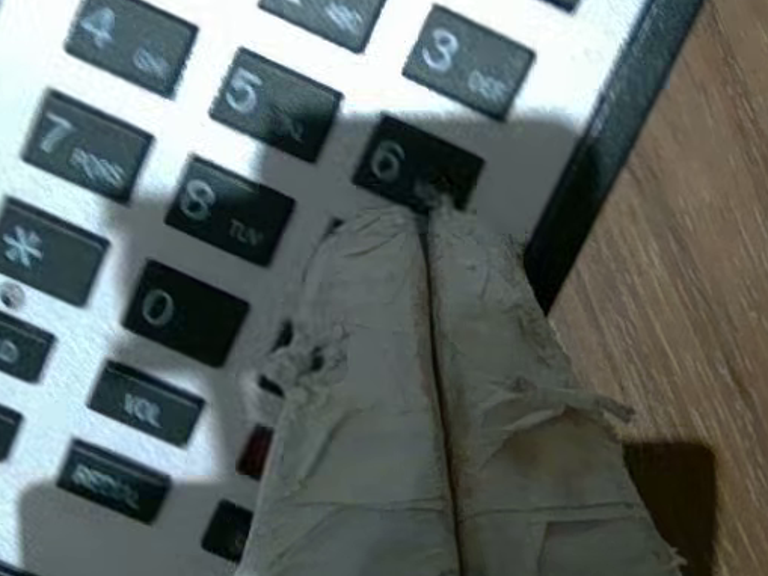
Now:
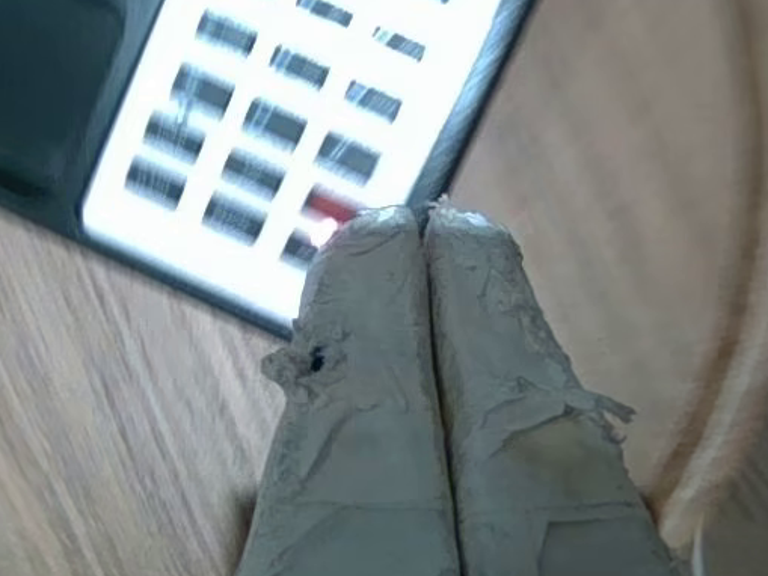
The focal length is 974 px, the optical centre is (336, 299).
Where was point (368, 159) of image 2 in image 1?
hidden
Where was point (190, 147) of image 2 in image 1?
[32, 343]
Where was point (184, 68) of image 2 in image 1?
[7, 211]
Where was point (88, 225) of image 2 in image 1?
out of view
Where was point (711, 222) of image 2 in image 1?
out of view
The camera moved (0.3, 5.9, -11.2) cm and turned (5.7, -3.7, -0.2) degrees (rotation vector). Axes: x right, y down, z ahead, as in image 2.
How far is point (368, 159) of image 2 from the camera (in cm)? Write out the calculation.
Same point in image 1: hidden, so can't triangulate
Estimated depth ~ 24.1 cm
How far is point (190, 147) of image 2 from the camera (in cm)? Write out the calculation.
Same point in image 1: (32, 343)
Lens distortion: small
Without the rotation = (32, 343) rotated by (-5.7, 3.7, 0.2) degrees = (97, 438)
Disparity in y = 438 - 147 = 291 px
Pixels from centre = 438 - 299 = 139 px
Depth = (focal length * move down - pixels from centre * move ahead) / disparity = (974 * 5.9 - 139 * (-11.2)) / 291 = (5746.6 - (-1556.8)) / 291 = 7303.4 / 291 = 25.1 cm
